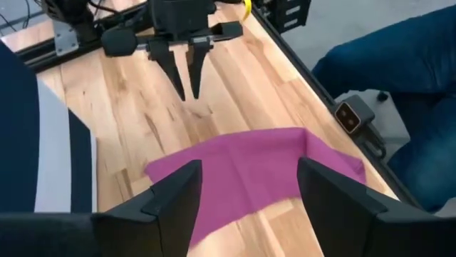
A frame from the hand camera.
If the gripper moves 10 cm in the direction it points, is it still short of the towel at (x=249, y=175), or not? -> Yes
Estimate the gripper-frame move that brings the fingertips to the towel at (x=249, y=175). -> Right: 1.9 cm, then down: 13.5 cm, then forward: 22.4 cm
